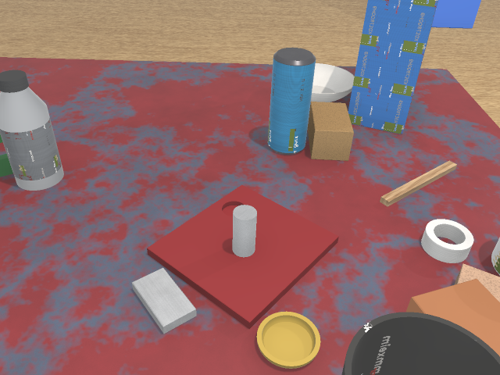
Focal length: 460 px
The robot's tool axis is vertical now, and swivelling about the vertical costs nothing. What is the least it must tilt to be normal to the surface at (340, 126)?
0 deg.
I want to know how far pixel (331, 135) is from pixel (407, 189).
118 mm.
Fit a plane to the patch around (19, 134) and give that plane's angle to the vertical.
0 deg.
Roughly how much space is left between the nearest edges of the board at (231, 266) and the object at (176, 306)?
7 mm.
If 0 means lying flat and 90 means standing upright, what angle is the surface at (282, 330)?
0 deg.
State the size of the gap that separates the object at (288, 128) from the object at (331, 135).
6 mm.
